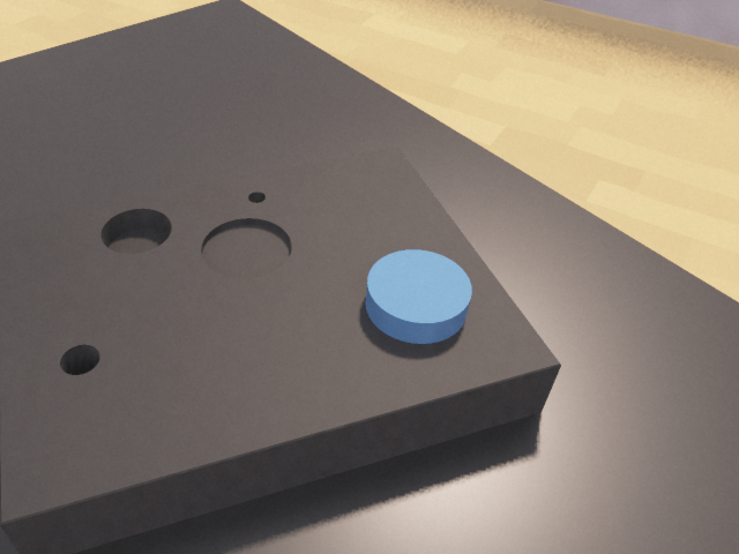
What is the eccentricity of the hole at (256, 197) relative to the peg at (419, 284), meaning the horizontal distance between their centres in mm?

88 millimeters

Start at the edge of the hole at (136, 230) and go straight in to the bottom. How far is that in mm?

11 millimeters

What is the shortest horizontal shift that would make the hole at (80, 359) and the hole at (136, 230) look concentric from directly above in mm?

67 millimeters

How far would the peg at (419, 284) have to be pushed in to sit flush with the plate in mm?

11 millimeters

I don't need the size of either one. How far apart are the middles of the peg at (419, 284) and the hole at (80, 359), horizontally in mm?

119 millimeters

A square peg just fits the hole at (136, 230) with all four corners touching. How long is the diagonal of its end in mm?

28 millimeters

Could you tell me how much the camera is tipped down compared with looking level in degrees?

44°

